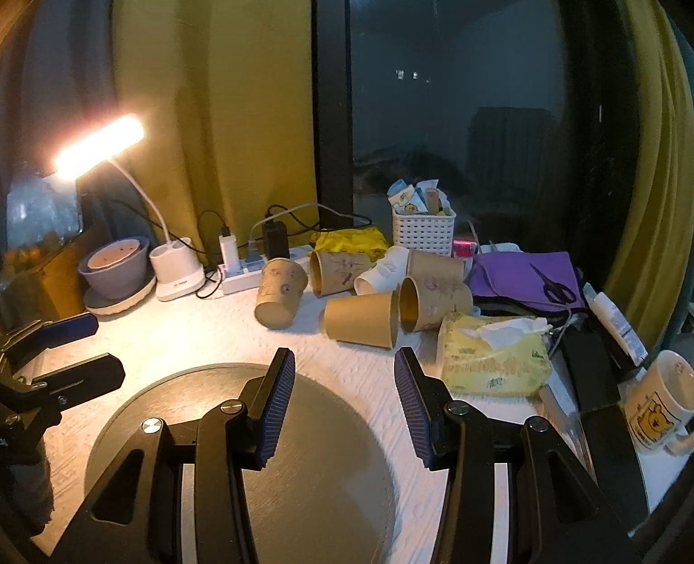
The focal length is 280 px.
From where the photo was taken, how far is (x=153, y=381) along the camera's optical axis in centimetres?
27.4

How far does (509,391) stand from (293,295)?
290mm

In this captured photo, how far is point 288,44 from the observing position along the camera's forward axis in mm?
304

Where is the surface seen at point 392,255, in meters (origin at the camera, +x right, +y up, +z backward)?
(0.067, 0.039, -0.403)

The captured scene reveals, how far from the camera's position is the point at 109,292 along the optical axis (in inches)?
14.73

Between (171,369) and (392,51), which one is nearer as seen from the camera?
(171,369)

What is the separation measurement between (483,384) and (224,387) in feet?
0.904

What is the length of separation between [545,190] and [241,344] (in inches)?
40.06

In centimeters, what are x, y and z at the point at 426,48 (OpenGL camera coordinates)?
(17.6, 51.1, -43.4)

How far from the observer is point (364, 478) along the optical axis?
19.0 cm

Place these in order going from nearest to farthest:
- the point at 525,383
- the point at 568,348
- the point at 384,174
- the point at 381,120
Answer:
1. the point at 525,383
2. the point at 568,348
3. the point at 381,120
4. the point at 384,174

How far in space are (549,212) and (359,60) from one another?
0.830 m

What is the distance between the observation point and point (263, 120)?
1.253 feet

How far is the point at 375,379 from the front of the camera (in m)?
0.292

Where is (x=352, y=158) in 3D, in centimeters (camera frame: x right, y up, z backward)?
(1.1, 23.8, -50.3)

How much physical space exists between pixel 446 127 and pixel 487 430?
0.641 m

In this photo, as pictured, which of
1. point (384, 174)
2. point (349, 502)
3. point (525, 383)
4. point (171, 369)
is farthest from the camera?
point (384, 174)

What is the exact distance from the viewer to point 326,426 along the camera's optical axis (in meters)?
0.238

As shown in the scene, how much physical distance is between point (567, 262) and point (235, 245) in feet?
1.926

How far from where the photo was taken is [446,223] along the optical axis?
413 mm

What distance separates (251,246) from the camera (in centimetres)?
48.0

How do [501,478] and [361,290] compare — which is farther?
[361,290]
